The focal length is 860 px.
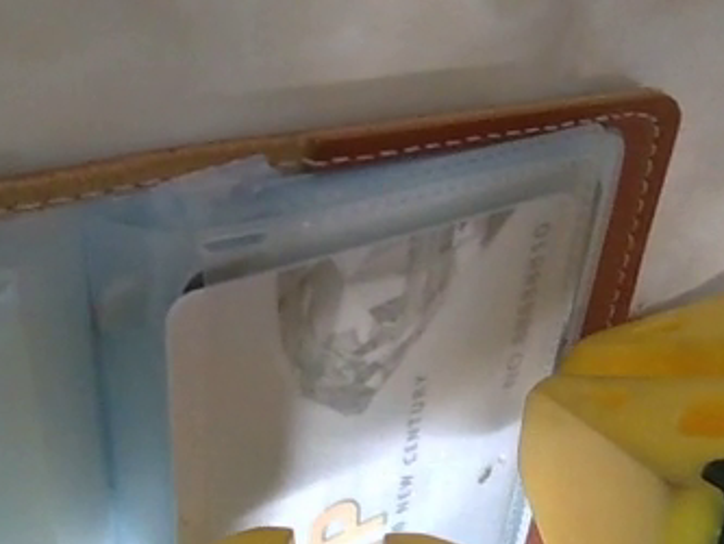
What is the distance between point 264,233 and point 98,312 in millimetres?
19

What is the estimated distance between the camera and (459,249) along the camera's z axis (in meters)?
0.10

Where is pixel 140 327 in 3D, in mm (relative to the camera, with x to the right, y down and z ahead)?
(-22, 5, 84)

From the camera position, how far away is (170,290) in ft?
0.27

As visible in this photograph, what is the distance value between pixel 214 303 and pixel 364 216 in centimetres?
1.9

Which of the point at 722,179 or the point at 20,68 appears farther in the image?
the point at 722,179

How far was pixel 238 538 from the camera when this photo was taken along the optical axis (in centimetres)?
8.7

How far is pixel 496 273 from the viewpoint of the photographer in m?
0.10

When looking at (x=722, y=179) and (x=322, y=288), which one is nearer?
(x=322, y=288)

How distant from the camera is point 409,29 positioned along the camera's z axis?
9.4 centimetres

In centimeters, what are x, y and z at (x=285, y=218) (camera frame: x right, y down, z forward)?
(-0.8, -0.5, 8.5)

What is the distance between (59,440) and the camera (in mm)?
91

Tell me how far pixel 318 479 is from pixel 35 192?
4.7 cm

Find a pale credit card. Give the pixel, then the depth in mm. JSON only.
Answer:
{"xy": [370, 384], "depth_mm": 100}

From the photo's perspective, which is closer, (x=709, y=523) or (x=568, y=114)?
(x=709, y=523)

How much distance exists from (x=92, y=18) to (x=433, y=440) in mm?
67

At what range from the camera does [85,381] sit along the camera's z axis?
0.09 meters

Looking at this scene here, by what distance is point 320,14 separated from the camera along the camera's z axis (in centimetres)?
8.8

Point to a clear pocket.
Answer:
[142,340]
